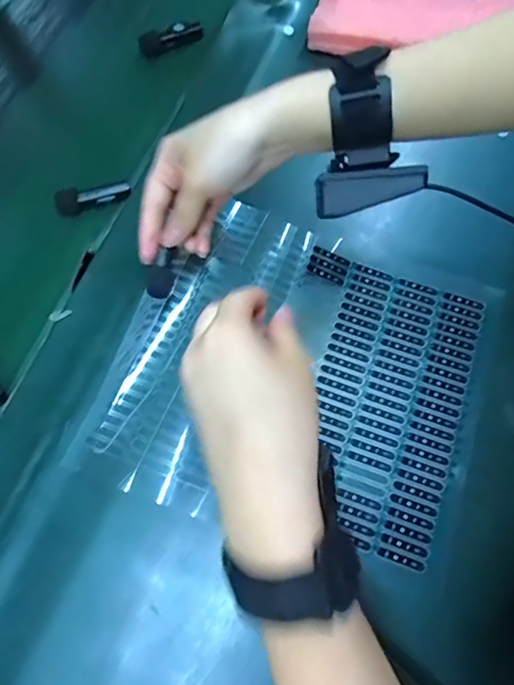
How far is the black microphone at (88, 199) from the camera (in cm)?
40.4
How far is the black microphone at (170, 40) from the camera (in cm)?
46.0
